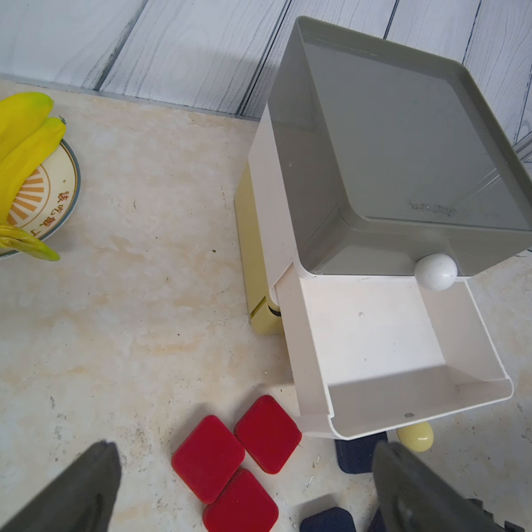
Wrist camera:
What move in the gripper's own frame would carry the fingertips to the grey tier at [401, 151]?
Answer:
Right by 12.8 centimeters, then up by 6.8 centimeters, then forward by 18.8 centimeters.
